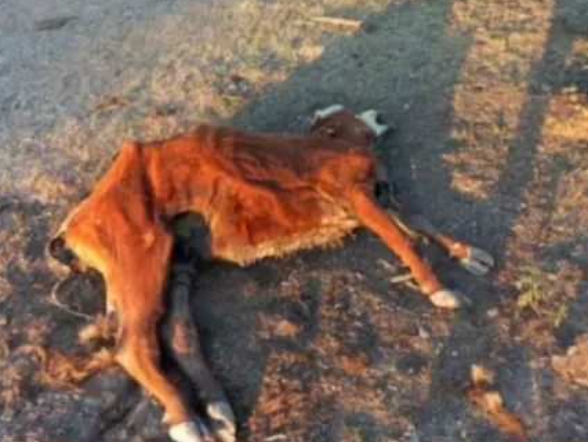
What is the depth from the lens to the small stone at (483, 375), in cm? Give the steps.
Edge pixels: (469, 374), (493, 374)
Real size across the line of sight ≈ 9.7 cm
Size in pixels = 493 - 469 = 24 px
Focal length ≈ 880 px
Distance = focal length * real size / size in pixels = 880 * 9.7 / 24 = 355.7 cm
